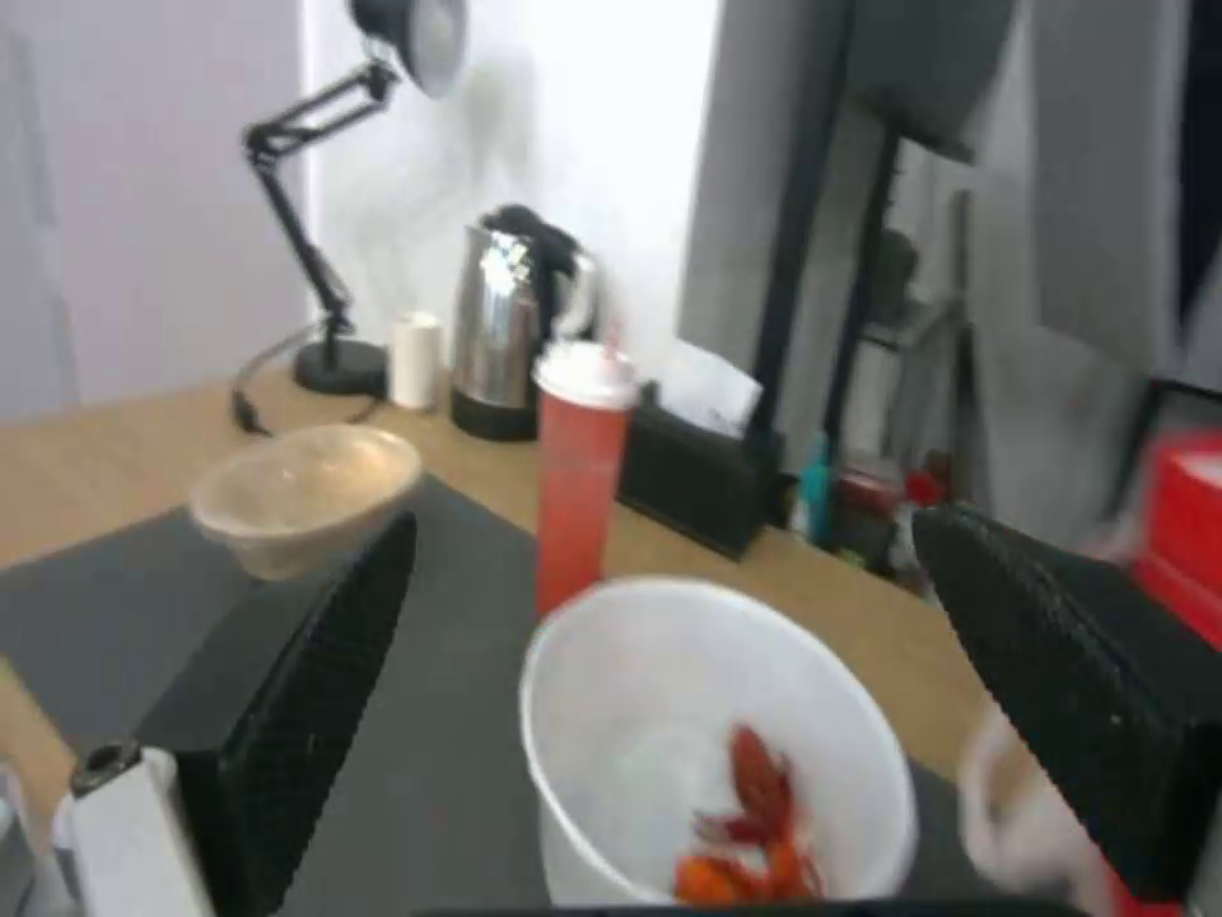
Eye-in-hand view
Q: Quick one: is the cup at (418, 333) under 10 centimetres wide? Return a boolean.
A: True
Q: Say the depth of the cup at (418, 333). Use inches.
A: Roughly 34.3 inches
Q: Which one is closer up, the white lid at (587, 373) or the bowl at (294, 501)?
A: The white lid
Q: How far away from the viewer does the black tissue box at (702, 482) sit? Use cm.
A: Roughly 73.5 centimetres
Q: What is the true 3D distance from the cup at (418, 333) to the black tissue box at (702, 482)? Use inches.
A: Roughly 17.0 inches
